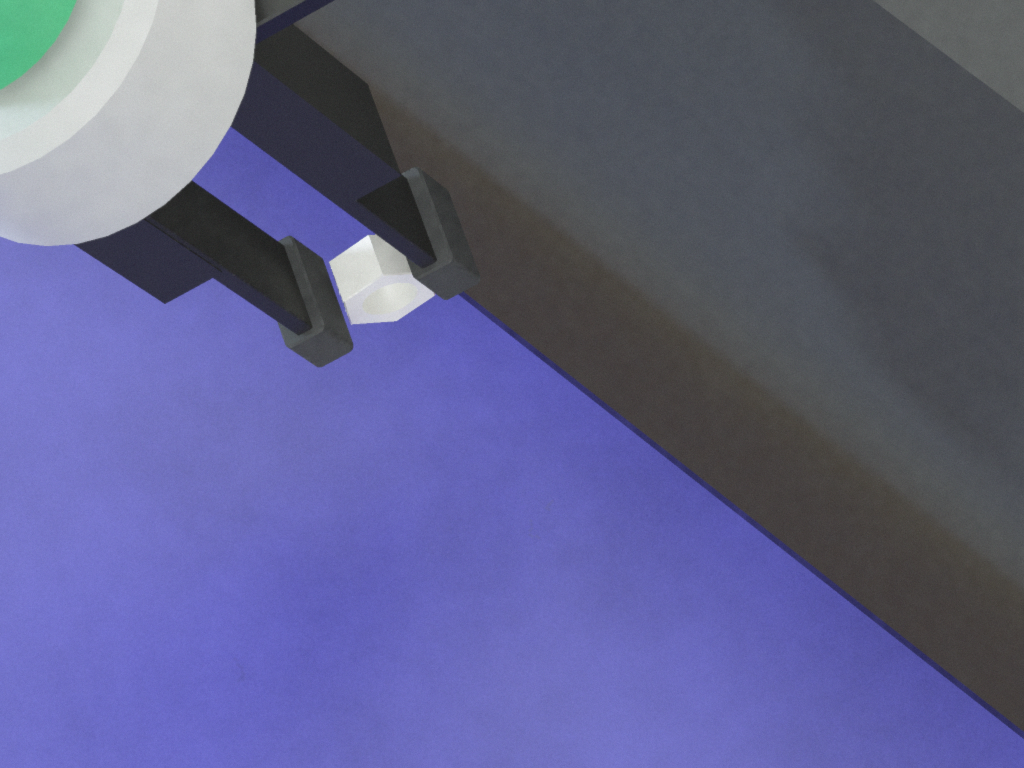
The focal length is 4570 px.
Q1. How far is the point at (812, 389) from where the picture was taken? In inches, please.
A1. 41.6

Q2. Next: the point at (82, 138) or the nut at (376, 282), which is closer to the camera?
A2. point at (82, 138)

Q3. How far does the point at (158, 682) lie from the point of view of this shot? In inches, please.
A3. 40.6

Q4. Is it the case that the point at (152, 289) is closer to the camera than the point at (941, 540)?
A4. yes

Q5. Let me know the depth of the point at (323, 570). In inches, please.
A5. 40.9

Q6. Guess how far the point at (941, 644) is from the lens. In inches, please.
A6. 44.6

